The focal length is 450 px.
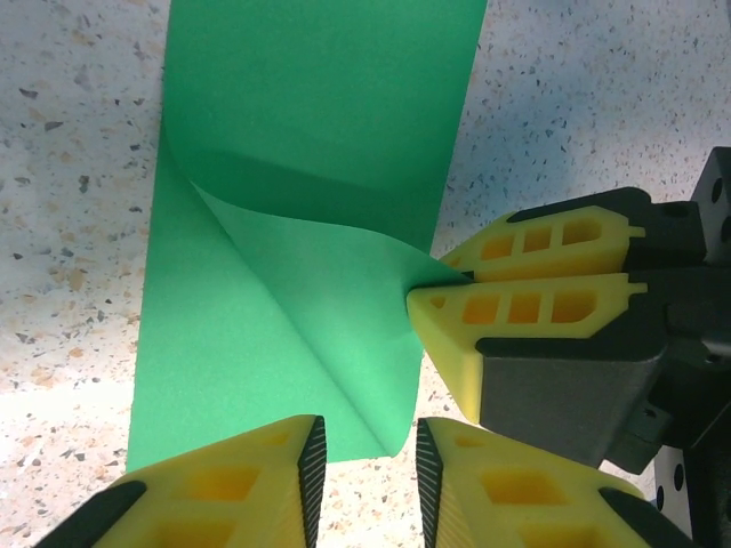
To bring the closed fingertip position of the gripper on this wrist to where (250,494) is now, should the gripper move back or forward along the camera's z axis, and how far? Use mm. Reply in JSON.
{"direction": "back", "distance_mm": 31}

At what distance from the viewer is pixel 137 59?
109 mm

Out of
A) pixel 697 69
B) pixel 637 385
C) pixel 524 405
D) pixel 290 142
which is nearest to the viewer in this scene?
pixel 637 385

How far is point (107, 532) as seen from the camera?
0.053 metres

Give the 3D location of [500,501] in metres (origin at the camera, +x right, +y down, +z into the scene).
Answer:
(0.022, 0.037, 0.071)

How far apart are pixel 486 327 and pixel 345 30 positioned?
9.6 centimetres

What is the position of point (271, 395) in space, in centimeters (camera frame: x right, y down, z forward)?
(-3.2, 4.1, 14.9)

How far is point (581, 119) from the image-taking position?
193mm

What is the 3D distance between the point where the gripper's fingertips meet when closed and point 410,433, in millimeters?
101

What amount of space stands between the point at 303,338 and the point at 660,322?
101 millimetres

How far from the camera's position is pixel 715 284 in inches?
3.54

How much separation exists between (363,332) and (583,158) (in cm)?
13.4

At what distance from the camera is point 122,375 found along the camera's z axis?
12.4cm

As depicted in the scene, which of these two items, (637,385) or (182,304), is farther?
(182,304)

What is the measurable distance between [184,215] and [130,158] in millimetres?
19

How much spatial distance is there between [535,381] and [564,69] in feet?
0.460

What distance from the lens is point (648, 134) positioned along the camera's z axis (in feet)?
0.719

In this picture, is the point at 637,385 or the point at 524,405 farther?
the point at 524,405

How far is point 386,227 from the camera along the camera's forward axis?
0.513 ft

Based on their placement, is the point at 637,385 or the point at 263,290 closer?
the point at 637,385

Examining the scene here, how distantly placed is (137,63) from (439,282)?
10.0 centimetres

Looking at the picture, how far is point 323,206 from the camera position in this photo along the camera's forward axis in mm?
143

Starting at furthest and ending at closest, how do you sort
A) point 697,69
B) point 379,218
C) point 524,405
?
point 697,69
point 379,218
point 524,405

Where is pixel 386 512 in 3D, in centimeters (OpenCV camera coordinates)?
(0.9, 10.3, 19.0)

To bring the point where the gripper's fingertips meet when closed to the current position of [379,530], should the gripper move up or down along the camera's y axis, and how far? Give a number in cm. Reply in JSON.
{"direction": "down", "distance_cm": 7.7}

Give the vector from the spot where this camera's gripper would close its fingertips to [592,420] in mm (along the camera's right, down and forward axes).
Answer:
(52, 1, 12)

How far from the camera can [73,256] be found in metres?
0.112
